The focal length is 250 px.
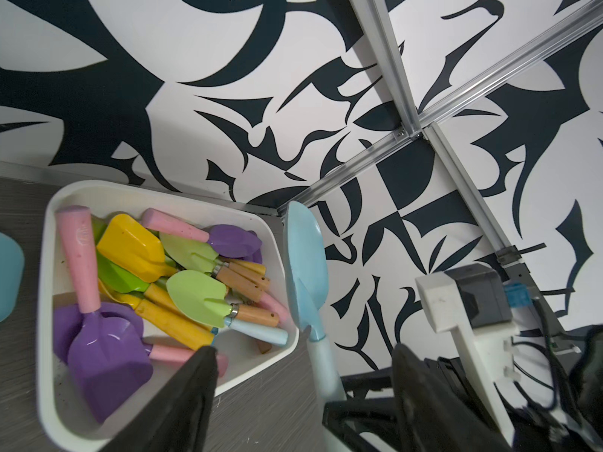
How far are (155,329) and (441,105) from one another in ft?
2.26

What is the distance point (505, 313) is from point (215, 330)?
1.142 ft

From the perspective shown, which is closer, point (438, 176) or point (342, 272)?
point (438, 176)

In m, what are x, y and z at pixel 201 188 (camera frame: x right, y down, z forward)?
(-0.210, -0.076, 0.526)

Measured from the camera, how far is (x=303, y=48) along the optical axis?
334 millimetres

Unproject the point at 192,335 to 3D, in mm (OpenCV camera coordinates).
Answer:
(-143, 133, 331)

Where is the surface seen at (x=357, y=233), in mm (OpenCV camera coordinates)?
(154, 18, 698)

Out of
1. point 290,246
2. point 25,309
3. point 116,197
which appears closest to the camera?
point 290,246

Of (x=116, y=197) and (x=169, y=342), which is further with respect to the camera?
(x=169, y=342)

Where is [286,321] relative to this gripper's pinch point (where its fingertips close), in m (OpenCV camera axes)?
(-0.027, 0.117, 0.375)

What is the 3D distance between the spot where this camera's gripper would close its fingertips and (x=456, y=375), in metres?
0.16

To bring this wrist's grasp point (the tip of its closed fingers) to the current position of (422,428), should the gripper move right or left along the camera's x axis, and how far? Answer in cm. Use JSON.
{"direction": "right", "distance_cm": 3.6}

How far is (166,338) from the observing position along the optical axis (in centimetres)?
33.4

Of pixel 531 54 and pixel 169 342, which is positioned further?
pixel 531 54

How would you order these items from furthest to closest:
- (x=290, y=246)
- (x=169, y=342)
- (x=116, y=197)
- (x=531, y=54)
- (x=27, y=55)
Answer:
(x=531, y=54)
(x=169, y=342)
(x=116, y=197)
(x=27, y=55)
(x=290, y=246)

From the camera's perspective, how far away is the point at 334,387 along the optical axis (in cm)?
18.6

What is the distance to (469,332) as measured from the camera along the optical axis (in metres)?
0.15

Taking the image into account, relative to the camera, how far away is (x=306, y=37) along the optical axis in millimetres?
321

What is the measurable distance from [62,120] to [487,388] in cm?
46.5

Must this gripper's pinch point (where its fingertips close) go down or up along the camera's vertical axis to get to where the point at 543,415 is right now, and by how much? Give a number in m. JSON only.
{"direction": "down", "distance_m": 0.068}

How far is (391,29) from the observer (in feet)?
1.06

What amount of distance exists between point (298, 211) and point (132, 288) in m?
0.24

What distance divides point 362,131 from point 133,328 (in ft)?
1.80

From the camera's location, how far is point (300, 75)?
1.227ft

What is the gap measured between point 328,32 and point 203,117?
20.6cm

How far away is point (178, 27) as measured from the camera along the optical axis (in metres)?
0.26

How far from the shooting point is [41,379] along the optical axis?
0.645ft
